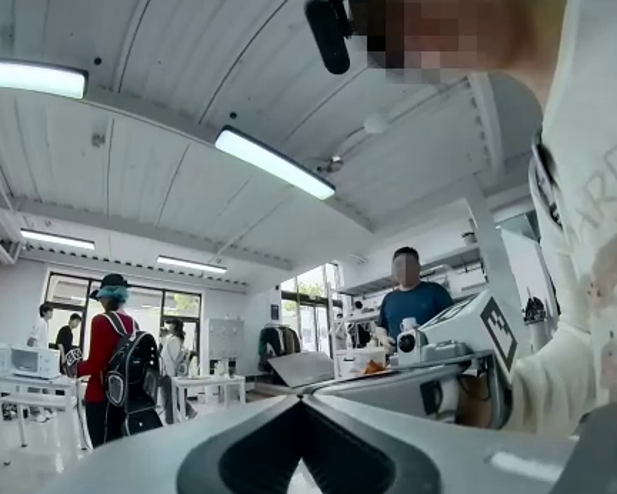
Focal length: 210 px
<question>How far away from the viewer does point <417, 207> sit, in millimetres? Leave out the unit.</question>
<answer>2878</answer>
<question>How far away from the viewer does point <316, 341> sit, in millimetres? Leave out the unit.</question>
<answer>6284</answer>
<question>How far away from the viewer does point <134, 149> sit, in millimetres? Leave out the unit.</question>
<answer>1720</answer>
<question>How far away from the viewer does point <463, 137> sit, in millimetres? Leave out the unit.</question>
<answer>1959</answer>
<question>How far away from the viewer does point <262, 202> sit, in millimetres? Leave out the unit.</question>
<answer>2778</answer>
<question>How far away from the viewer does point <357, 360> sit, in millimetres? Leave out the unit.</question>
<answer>2400</answer>
